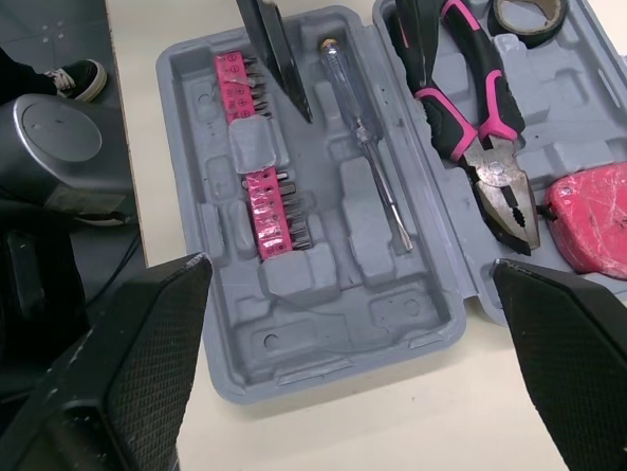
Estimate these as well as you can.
Can you tell how far pixel (273, 324) is from the camera (centimetres)? Format: JSON
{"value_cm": 20.5}

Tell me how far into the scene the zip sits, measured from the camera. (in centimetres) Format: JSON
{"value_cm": null}

